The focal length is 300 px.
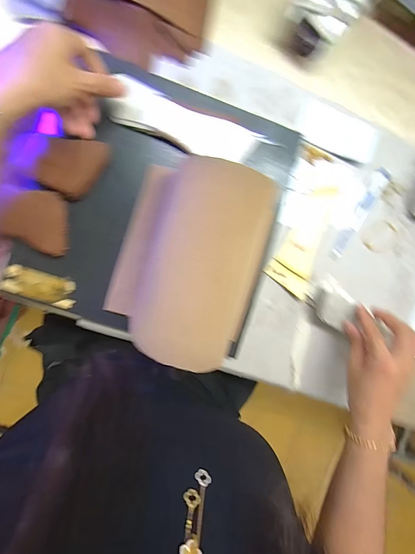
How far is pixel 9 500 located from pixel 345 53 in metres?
0.54

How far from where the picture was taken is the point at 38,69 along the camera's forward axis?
0.803 ft

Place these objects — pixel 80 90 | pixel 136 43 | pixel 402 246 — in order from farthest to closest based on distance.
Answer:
pixel 402 246 > pixel 136 43 > pixel 80 90

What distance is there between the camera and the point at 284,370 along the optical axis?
0.43m

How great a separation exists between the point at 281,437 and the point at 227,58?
1346 millimetres

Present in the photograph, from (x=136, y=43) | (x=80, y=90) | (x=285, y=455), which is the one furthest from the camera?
(x=285, y=455)

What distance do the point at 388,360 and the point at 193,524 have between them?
0.27 meters

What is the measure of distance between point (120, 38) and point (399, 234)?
1.454 ft

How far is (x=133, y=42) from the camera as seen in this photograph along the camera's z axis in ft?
1.16

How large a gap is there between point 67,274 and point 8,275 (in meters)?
0.07

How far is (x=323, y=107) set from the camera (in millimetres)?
388

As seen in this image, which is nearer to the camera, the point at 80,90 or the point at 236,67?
the point at 80,90

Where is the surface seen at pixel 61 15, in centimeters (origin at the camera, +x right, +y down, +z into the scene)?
(-16.6, -29.6, 33.5)

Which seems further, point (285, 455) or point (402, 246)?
point (285, 455)

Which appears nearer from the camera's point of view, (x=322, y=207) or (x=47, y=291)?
(x=47, y=291)

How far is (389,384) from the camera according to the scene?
33.7 centimetres

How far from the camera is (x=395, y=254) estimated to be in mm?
424

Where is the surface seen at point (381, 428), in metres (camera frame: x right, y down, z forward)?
(0.203, 0.177, 0.346)

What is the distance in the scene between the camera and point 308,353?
0.43 m

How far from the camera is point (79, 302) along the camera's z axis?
37.7 cm

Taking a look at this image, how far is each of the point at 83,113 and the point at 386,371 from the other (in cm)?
44.0

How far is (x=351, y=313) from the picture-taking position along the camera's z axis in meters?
0.39

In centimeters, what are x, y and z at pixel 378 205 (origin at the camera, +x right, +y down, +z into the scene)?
(24.1, -10.0, 41.5)
